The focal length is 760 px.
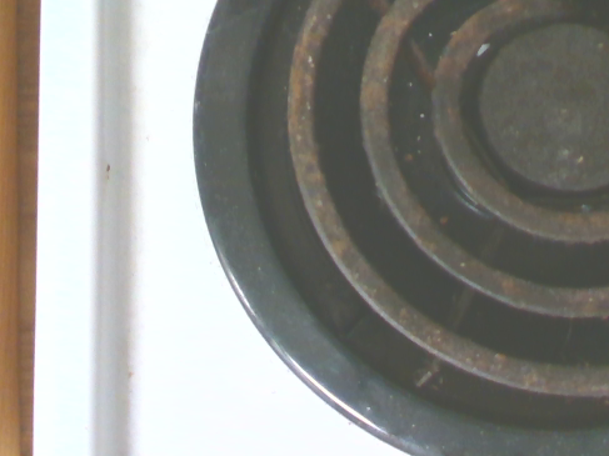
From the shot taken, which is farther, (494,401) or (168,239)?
(168,239)

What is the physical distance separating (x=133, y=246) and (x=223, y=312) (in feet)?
0.098

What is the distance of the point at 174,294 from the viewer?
204 mm

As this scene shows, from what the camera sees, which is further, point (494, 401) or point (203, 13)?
point (203, 13)

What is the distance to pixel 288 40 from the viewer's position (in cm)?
16.2

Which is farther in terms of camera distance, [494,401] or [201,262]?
[201,262]

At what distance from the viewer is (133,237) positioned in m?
0.205

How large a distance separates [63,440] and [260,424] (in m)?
0.051

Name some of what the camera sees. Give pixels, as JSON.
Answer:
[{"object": "rusty burner", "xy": [523, 176]}]

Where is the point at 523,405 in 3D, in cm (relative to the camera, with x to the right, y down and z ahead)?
(4.4, 3.6, 15.3)

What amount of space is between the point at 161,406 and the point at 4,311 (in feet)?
0.162

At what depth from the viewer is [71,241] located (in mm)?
204

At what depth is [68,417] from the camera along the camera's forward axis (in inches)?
8.02

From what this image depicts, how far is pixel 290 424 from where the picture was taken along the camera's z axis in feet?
0.663

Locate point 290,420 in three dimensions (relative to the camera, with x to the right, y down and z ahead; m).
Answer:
(-0.003, 0.050, 0.202)

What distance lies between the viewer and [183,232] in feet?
0.669

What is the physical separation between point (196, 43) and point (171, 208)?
4.5 centimetres

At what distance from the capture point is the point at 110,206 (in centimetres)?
20.5
